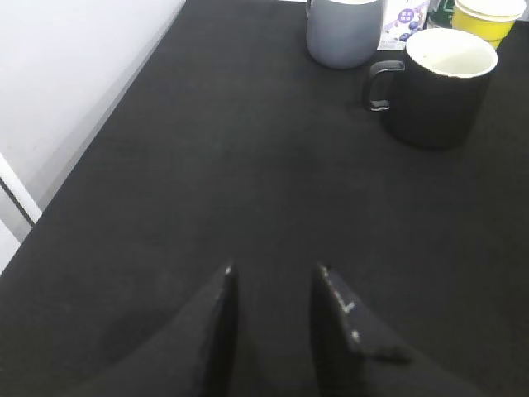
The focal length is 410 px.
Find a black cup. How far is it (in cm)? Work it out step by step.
Pixel: (440, 84)
Edges: (405, 140), (448, 29)
Apparent size = sqrt((448 - 405)^2 + (140 - 29)^2) = 119 px
Physical size ≈ 11.5 cm
Distance from the camera = focal length * physical size / apparent size = 410 * 11.5 / 119 = 39.6 cm
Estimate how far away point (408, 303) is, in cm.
29.7
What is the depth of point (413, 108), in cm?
38.9
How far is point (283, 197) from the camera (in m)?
0.363
